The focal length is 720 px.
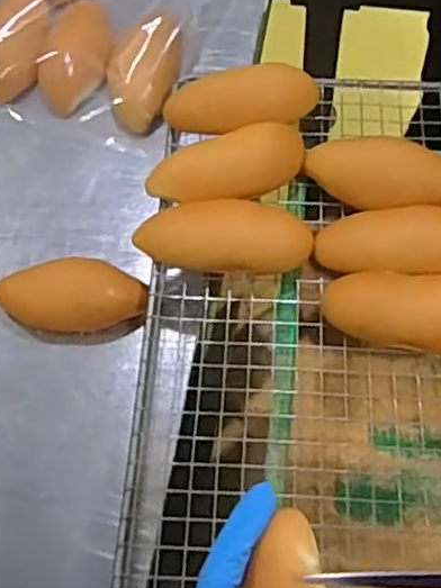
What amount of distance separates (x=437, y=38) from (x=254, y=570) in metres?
0.834

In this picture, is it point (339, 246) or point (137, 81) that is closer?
point (339, 246)

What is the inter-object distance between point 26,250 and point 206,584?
42.4cm

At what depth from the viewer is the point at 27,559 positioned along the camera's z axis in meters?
0.578

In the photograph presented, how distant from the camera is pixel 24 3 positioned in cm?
76.9

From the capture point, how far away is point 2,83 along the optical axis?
0.745 metres

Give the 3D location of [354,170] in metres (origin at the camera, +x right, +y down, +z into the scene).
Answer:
(0.118, -0.108, 0.616)

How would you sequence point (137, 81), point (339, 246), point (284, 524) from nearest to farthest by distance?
point (284, 524), point (339, 246), point (137, 81)

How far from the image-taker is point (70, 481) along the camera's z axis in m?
0.597

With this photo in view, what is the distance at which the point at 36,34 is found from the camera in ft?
2.476

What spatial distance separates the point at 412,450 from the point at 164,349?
0.743ft

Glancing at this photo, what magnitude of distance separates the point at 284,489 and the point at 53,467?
0.193 meters

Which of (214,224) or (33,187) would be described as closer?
(214,224)

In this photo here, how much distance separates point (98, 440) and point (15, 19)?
45.7 centimetres

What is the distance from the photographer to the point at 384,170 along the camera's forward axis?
0.614m

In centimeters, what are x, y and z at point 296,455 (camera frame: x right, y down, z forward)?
(6.4, 13.4, 60.9)

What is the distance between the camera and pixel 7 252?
692 mm

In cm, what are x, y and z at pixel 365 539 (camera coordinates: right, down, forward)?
(11.7, 19.6, 59.1)

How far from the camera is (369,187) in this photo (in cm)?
61.1

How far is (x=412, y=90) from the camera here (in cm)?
66.8

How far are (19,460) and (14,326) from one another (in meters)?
0.118

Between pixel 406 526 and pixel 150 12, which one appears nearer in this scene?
pixel 406 526

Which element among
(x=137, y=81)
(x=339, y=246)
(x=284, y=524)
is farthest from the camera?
(x=137, y=81)
